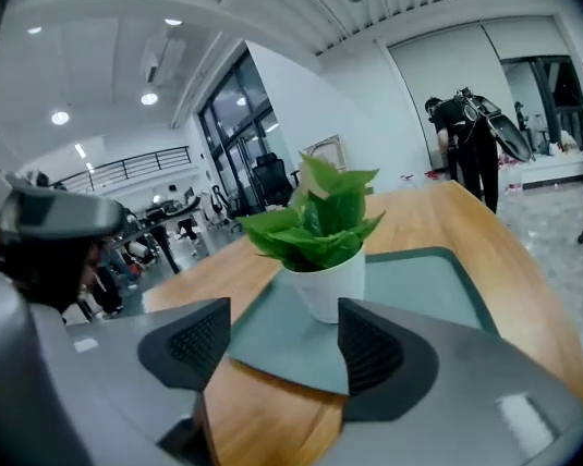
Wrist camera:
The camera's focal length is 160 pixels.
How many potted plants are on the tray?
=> There is one potted plant on the tray.
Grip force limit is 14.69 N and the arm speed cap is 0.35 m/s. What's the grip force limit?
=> The grip force limit is 14.69 N.
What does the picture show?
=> A gripper with two dark-tipped fingers reaches toward a leafy green plant in a white pot, on a grey-green tray on a wooden table in a large indoor space.
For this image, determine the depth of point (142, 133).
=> 4.18 m
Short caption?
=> Gripper facing a potted plant
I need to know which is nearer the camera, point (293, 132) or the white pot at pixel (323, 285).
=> the white pot at pixel (323, 285)
